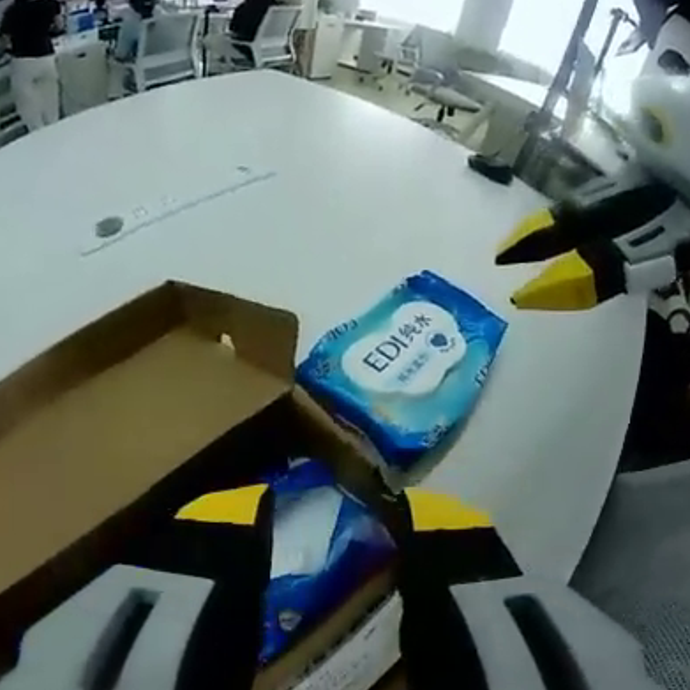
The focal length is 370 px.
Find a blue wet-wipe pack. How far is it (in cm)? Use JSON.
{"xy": [399, 371], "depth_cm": 27.0}
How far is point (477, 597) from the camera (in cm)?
5.3
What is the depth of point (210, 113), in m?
0.647
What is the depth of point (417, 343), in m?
0.289
